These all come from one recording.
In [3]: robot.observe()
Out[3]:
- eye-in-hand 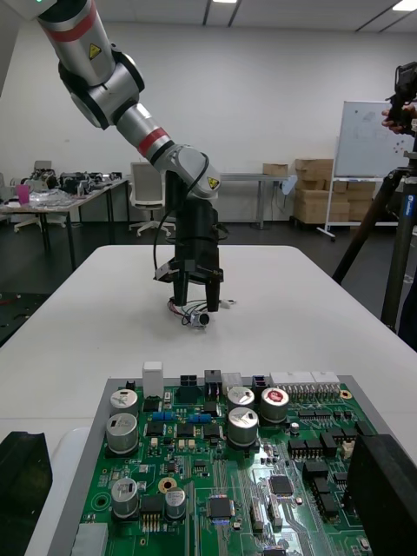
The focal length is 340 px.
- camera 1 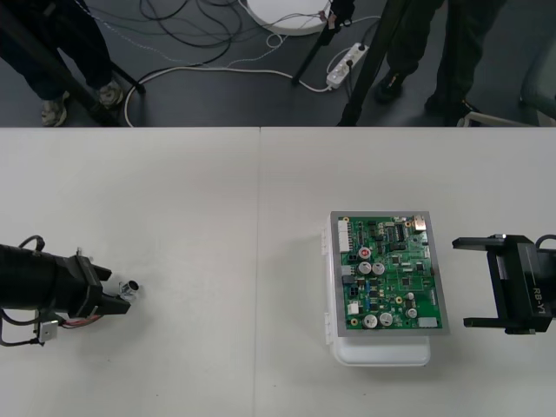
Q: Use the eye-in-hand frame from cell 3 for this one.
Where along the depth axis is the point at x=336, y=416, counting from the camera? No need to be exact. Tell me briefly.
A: Looks like 0.22 m.
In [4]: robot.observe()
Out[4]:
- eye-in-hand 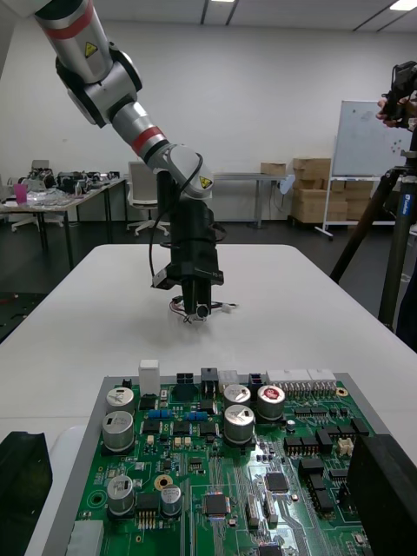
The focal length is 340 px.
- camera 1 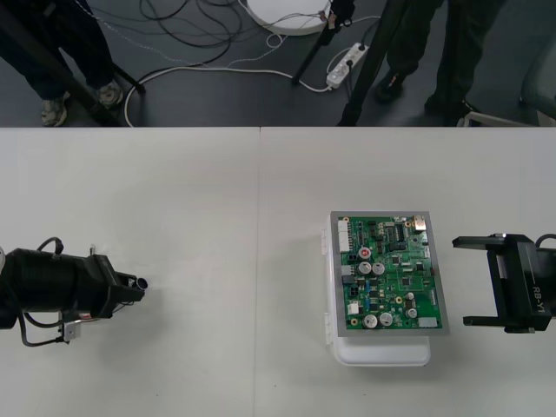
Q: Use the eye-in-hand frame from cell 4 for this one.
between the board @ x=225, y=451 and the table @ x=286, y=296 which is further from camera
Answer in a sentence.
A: That's the table.
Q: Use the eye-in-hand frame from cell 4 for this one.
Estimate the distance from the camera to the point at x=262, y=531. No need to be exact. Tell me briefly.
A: About 0.16 m.
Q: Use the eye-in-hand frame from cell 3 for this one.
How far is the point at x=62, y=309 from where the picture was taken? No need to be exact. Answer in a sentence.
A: Its depth is about 0.73 m.
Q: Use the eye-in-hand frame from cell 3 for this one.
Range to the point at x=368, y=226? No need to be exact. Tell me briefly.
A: Roughly 1.14 m.
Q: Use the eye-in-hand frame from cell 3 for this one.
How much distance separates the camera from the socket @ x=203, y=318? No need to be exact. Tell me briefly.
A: Roughly 0.65 m from the viewpoint.
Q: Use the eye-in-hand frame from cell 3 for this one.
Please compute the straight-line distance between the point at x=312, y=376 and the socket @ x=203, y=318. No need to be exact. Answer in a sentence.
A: My estimate is 0.41 m.
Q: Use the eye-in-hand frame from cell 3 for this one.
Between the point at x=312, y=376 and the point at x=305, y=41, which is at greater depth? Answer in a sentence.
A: The point at x=305, y=41 is deeper.
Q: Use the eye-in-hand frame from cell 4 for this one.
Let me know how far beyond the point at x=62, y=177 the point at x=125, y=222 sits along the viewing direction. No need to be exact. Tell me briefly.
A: Around 1.78 m deeper.
